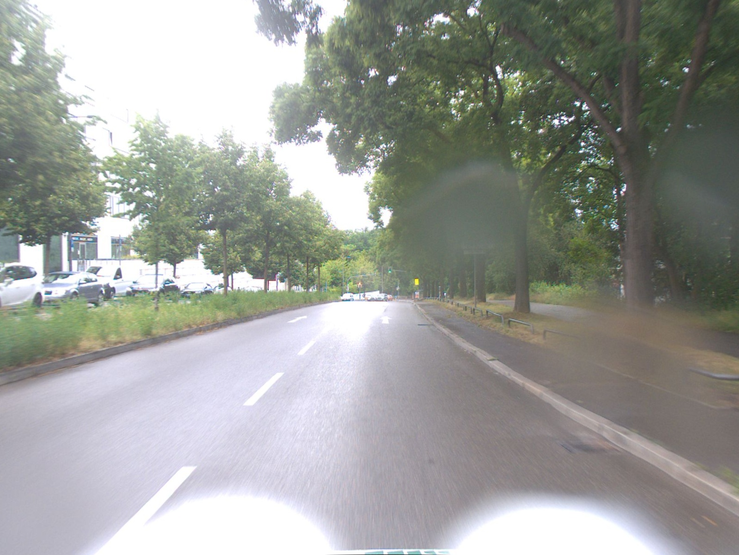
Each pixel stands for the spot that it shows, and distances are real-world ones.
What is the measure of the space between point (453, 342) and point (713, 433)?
37.2 feet

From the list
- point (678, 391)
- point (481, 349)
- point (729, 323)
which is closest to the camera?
point (678, 391)

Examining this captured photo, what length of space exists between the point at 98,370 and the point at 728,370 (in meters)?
9.63

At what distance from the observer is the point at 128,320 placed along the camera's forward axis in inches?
698

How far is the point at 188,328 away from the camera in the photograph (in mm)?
19733

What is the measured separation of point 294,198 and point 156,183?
1628 cm

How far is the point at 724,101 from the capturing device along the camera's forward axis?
18.5 m

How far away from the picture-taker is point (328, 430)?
24.6ft

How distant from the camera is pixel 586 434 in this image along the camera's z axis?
24.2 feet

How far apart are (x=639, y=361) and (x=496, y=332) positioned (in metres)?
8.68

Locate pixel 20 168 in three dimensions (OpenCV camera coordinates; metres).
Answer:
(-6.16, -1.84, 13.30)

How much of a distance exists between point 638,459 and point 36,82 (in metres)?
9.45

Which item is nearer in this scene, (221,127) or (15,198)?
(15,198)

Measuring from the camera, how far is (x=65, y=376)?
1168cm

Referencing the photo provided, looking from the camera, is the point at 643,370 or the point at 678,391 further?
the point at 643,370

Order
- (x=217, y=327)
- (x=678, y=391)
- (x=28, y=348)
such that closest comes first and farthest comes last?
(x=678, y=391)
(x=28, y=348)
(x=217, y=327)

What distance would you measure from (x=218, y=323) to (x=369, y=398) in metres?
13.8

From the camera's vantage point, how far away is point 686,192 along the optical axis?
947 inches

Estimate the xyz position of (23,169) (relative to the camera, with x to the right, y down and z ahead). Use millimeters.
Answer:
(-5644, -1675, 12267)

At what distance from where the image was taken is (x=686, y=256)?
924 inches

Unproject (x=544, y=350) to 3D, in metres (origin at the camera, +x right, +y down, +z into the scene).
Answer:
(3.35, 1.34, 14.20)

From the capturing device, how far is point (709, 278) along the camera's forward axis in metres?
23.0
